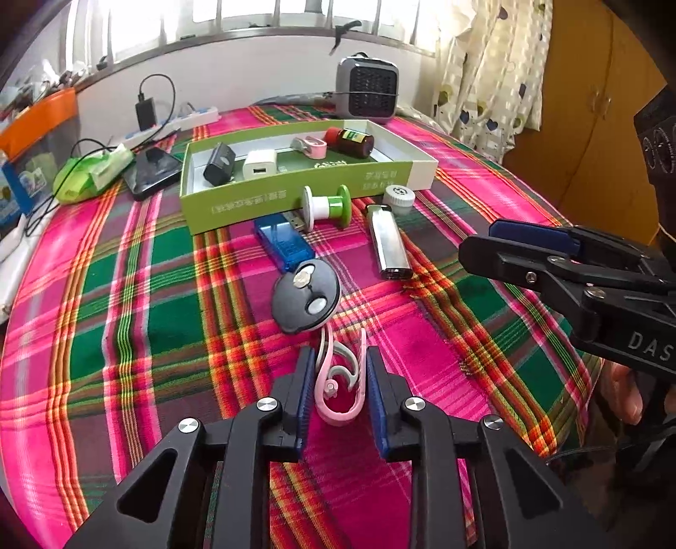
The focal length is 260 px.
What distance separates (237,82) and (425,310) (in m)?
0.64

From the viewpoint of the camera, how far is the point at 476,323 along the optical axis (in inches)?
5.79

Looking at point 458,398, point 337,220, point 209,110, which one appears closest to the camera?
point 458,398

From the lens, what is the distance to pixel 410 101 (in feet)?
2.12

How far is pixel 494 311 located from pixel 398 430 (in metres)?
0.13

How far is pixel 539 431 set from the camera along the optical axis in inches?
3.91

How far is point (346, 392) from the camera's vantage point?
0.379 feet

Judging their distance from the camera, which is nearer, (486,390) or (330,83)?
(486,390)

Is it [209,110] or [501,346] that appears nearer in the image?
[501,346]

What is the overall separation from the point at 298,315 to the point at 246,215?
4.08 inches

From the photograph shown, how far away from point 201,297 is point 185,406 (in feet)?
0.22

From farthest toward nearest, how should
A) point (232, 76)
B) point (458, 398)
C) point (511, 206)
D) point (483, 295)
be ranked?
1. point (232, 76)
2. point (511, 206)
3. point (483, 295)
4. point (458, 398)

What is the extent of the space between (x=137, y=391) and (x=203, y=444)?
0.08 m

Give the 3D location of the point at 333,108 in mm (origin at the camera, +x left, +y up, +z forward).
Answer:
(8, 392, 475)

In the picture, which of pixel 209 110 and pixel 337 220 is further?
pixel 209 110

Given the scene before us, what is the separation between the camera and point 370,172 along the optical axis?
0.20 meters

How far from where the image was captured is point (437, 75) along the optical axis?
0.51 meters

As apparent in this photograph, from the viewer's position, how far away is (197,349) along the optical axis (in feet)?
0.40

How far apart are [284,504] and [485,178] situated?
1.354 ft

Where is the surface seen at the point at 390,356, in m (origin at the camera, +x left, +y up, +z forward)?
(-0.027, -0.036, 0.130)

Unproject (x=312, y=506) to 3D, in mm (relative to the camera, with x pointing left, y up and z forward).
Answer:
(10, -92, 80)

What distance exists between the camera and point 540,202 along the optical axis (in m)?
0.30

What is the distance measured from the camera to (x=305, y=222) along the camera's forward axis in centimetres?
18.2
